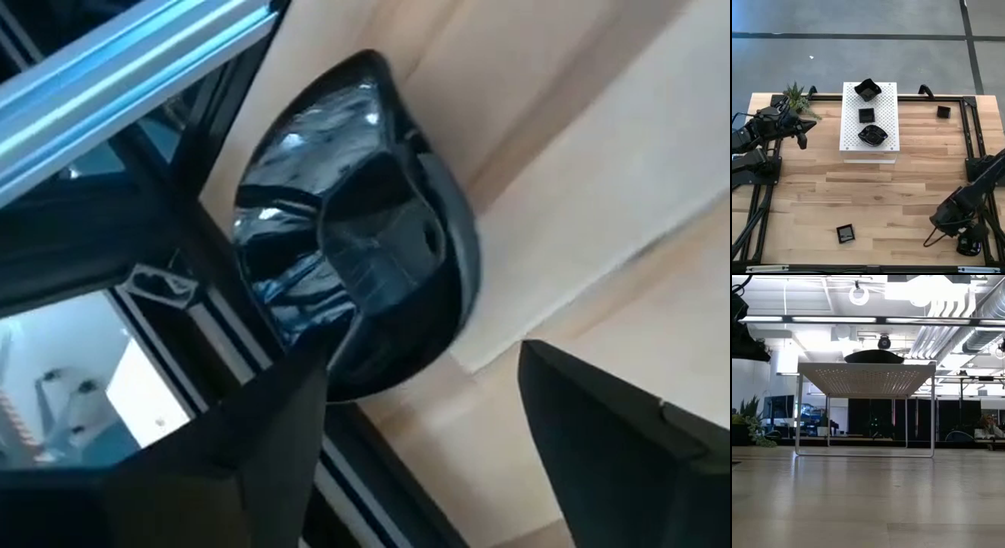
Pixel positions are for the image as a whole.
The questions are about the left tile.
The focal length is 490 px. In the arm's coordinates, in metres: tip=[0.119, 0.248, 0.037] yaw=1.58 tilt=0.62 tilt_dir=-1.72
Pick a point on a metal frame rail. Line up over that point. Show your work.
Metal frame rail: pixel (69, 76)
Where the gripper would land: (510, 301)
Error right in the image: about -0.118 m
Error up in the image: about 0.065 m
Image right, in the arm's axes = (cos(yaw), sin(yaw)) = (cos(1.58), sin(1.58)) = (-0.009, 1.000)
Image up, in the arm's axes = (-sin(yaw), cos(yaw)) = (-1.000, -0.009)
Move = error right * image right + error up * image up = -0.118 * (-0.009, 1.000) + 0.065 * (-1.000, -0.009) = (-0.064, -0.119) m
Target = tip + move = (0.119, 0.248) + (-0.064, -0.119) = (0.055, 0.129) m
Distance to move = sqrt((-0.064)^2 + (-0.119)^2) = 0.135 m
Already lined up (within 0.02 m)? 0.135 >= 0.02, so no
